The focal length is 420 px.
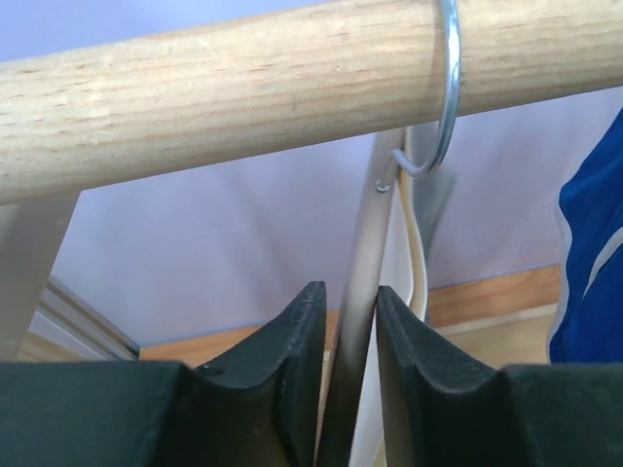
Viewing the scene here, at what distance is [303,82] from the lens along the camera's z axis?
80 millimetres

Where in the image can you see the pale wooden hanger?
(361, 248)

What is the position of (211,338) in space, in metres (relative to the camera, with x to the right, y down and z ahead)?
(-0.158, 0.168, 0.689)

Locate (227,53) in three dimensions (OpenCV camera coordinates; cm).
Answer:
(-1.6, -3.4, 8.0)

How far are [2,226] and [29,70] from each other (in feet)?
0.344

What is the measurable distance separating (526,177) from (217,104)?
499 millimetres

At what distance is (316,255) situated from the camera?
563 millimetres

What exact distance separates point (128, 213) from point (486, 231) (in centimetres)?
44.9

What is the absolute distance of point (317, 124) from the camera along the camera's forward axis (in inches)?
3.35

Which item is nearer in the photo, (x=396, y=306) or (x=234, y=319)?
(x=396, y=306)

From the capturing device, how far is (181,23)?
33.7 cm

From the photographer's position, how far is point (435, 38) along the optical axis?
3.10 inches

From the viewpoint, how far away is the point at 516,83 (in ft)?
0.268

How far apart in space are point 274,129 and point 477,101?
42mm

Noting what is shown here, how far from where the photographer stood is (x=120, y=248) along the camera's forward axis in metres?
0.515

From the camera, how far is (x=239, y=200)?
472 millimetres

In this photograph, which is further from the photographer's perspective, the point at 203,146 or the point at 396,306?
the point at 396,306

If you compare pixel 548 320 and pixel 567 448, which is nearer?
pixel 567 448
